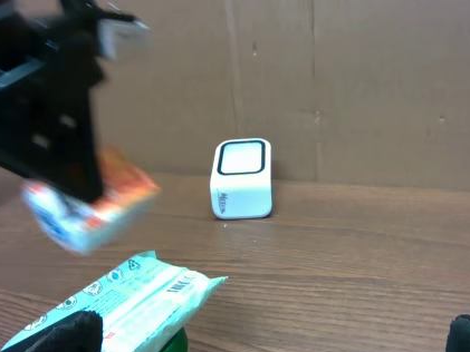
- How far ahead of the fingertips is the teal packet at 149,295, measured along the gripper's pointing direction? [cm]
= 11.2
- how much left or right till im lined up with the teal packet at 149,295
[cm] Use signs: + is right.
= -8.2
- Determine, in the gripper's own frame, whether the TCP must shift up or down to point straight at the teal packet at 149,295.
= down
